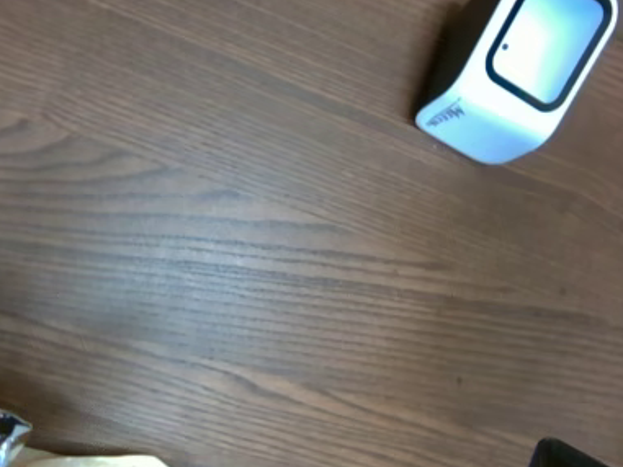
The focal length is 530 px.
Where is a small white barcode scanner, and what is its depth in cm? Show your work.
Position in the image: (528, 31)
Edge pixels: (453, 22), (576, 94)
Size in pixels = √((576 - 453)² + (94 - 22)²) = 143 px
Actual size ≈ 10.6 cm
Distance = focal length · actual size / size in pixels = 530 · 10.6 / 143 = 39.3 cm
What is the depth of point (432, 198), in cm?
42.8
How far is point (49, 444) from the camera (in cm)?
34.1
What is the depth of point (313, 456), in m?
0.39
